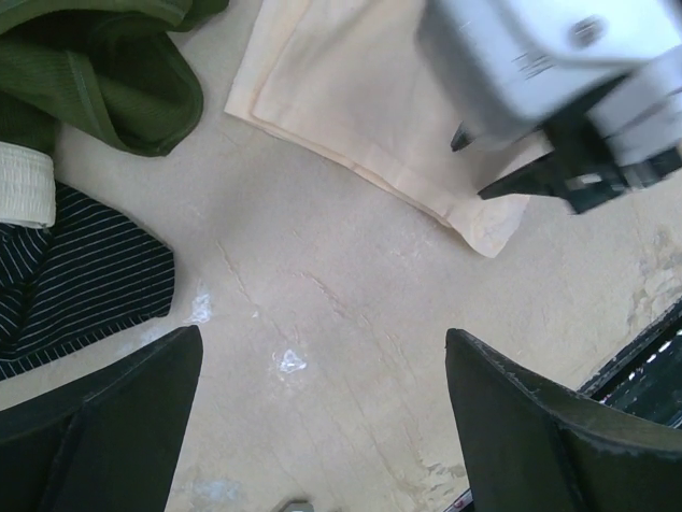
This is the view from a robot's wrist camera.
What vertical direction in the picture is the grey striped garment at <4, 295> from the olive-green garment at <1, 67>, up or down?
A: down
B: up
-> A
Which side of the gripper jaws is the olive-green garment at <1, 67> on in the image, right or left?
A: right
B: left
-> B
Tell me if the grey striped garment at <4, 295> is on the right or left side of the gripper as shown in the photo.
A: left
B: right
-> A
Picture the gripper moving 6 centimeters forward the way it points: would its fingertips end up short of the olive-green garment at <1, 67>?
A: Yes
B: No
-> A
